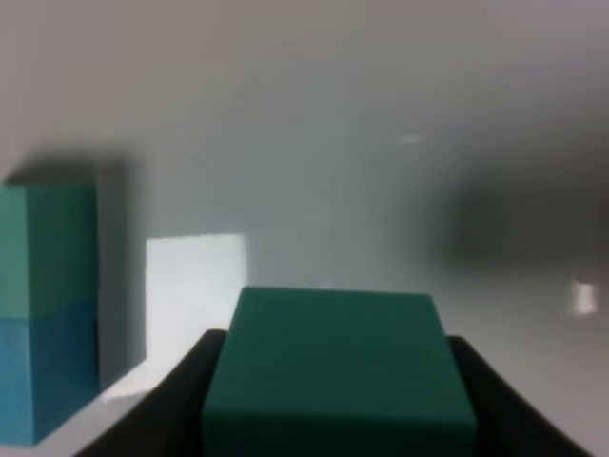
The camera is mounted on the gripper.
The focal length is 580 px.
Say how far the spot located at (47, 313) is from the green cube located at (337, 389). Measure in inches. Number only.
5.0
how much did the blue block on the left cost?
i can't tell its price from a photo.
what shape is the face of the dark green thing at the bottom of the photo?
it looks like a four-sided shape that gets wider toward the bottom.
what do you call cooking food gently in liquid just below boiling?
simmering
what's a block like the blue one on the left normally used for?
blocks like that are usually used for stacking and building things.
